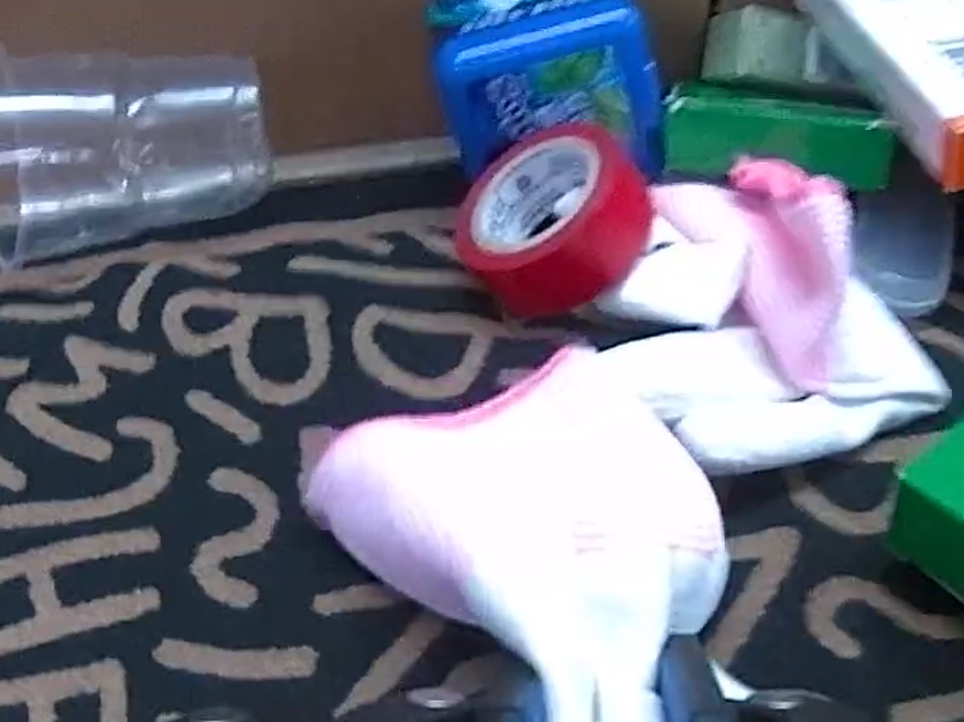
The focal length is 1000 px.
From the lens, the red tape roll is about 22.9 centimetres away.
The estimated width of the red tape roll is 4.5 centimetres.
